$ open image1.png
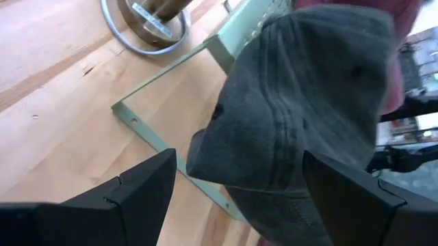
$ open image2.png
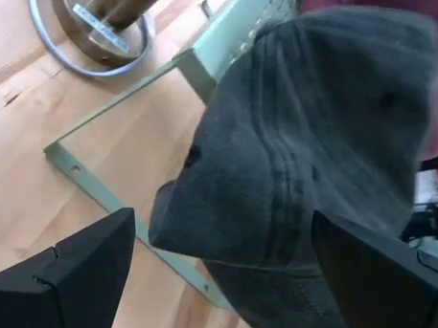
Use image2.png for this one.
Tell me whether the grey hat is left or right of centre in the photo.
right
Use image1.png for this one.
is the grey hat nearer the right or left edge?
right
